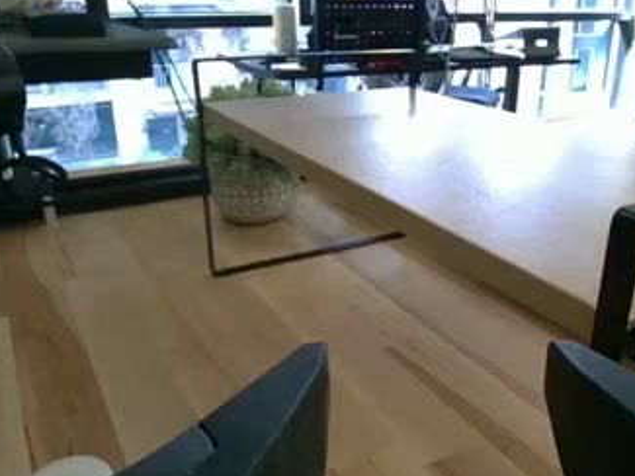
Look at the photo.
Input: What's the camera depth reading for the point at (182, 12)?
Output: 3550 mm.
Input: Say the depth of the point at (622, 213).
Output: Roughly 163 mm from the viewpoint.
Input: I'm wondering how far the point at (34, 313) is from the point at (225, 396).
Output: I get 195 mm.
